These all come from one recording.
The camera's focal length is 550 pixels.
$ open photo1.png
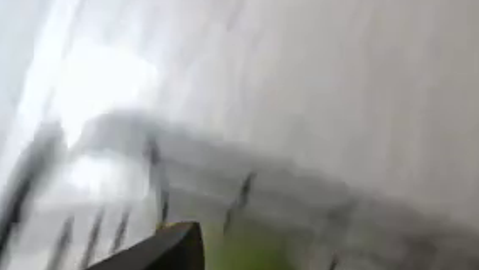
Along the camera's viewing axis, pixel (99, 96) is 0.28 metres out.
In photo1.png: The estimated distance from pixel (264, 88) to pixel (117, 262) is 0.20 metres.
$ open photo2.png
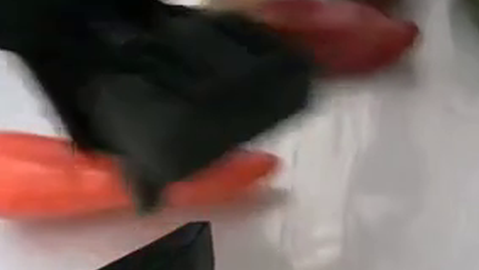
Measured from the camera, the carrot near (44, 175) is 0.26 metres away.
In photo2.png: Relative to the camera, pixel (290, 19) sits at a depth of 0.30 metres.
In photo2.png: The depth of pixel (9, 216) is 0.27 metres.
